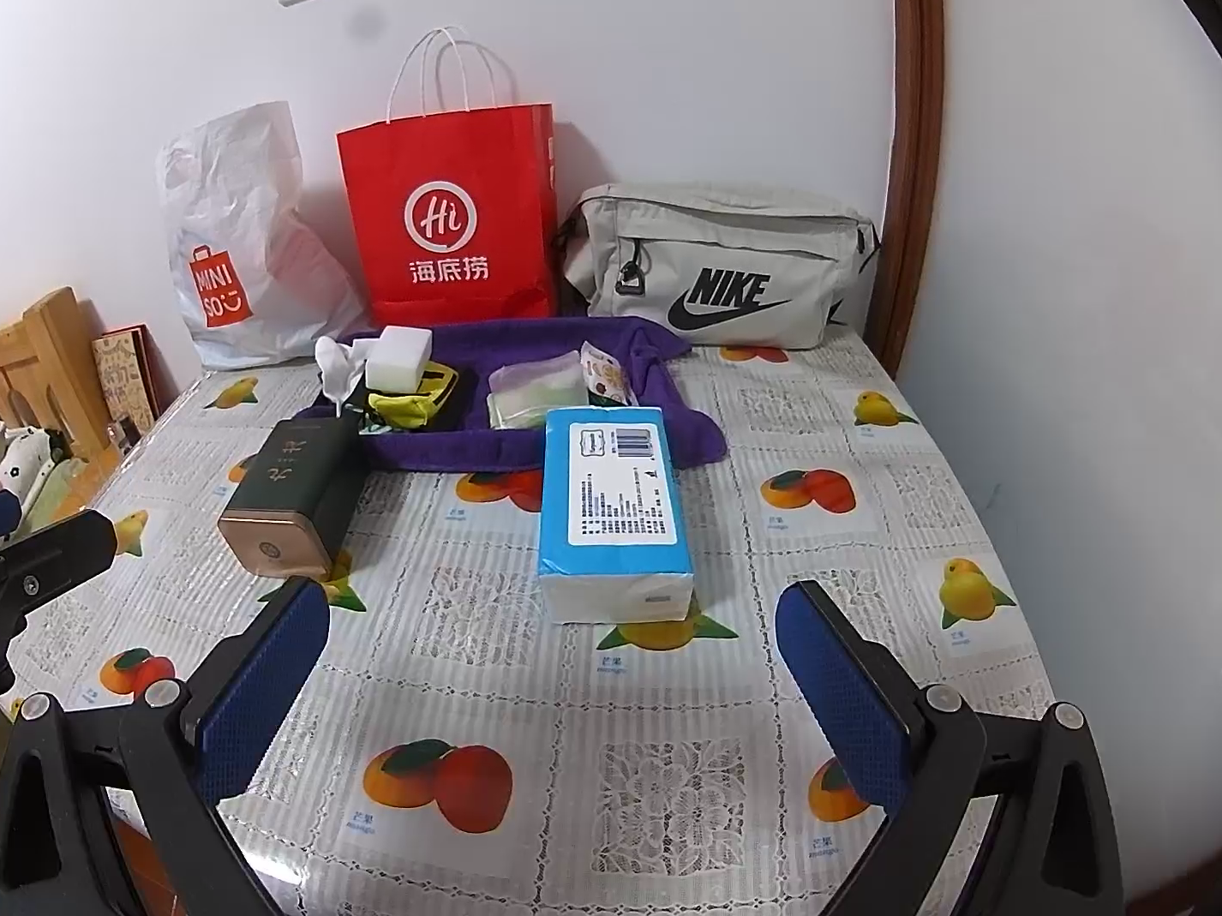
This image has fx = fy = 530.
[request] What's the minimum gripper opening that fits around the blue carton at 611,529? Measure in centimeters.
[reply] 8.7
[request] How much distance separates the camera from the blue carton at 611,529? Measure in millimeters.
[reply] 308
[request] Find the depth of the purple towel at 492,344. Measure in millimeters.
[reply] 595
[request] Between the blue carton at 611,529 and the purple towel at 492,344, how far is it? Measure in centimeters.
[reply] 34.3
